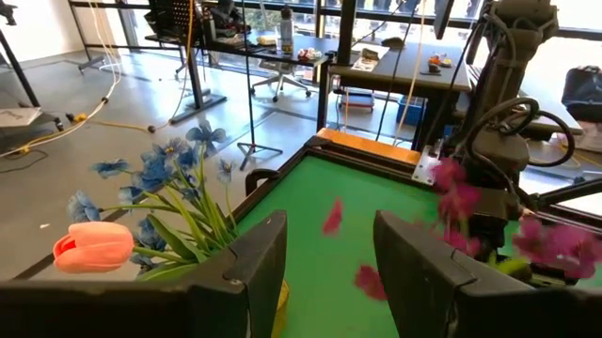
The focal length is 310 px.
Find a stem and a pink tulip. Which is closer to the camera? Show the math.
Stem: at (149, 253), depth ≈ 25.1 cm
Pink tulip: at (92, 250), depth ≈ 19.2 cm
Compare the depths: 19.2 < 25.1
Answer: pink tulip
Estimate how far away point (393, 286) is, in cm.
8.6
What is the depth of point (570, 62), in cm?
259.0
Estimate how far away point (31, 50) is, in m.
3.549
